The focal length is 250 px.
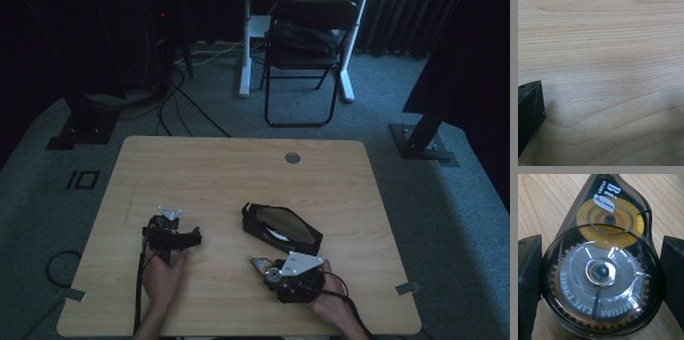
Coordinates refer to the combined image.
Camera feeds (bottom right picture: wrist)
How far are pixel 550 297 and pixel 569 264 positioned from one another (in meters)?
0.013

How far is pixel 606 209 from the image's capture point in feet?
0.334

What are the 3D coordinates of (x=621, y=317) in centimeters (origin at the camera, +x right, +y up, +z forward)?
(0.7, -2.0, 8.4)

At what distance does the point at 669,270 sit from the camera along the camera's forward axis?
0.095 metres

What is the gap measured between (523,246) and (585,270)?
2.5cm

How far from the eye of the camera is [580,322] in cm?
8.3

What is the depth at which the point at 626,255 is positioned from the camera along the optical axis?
91 millimetres

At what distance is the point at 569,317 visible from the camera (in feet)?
0.272

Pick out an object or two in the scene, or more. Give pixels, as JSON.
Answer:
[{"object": "dark see-through correction tape dispenser", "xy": [600, 273]}]

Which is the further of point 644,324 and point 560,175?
point 560,175

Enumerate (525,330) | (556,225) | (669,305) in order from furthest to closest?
(556,225)
(669,305)
(525,330)

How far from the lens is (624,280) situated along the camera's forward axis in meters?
0.088

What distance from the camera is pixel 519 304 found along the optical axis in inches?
2.75

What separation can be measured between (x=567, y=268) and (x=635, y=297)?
2.6 centimetres

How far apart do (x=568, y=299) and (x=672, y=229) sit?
107mm

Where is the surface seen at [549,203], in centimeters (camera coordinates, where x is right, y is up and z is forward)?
(-3.4, 3.5, 16.0)

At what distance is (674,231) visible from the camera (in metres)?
0.167

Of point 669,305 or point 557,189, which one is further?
point 557,189
